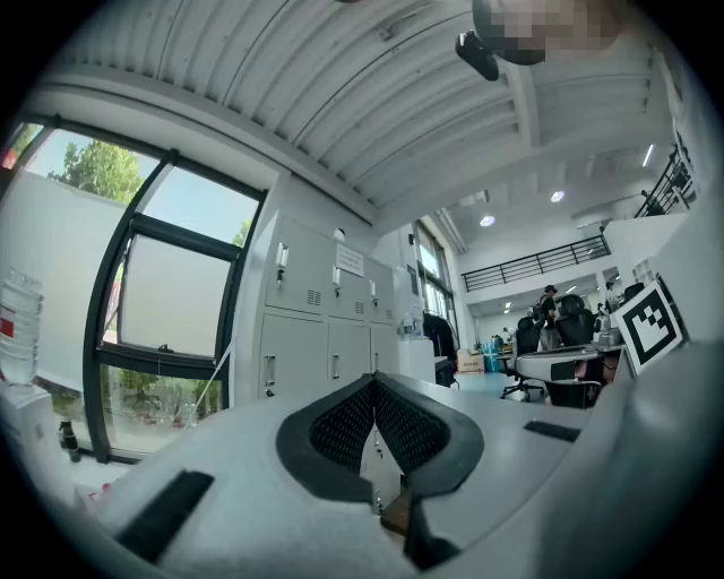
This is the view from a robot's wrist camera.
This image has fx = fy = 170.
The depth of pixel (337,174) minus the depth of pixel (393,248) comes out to -0.75 metres.
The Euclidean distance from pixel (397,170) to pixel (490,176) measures 0.89 metres.
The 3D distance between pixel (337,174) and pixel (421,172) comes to 0.85 metres.
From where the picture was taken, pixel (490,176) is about 1.19 metres away.
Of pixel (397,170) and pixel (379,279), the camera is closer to pixel (379,279).
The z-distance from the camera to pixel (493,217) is 4.29 metres.
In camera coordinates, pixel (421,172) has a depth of 1.49 metres.
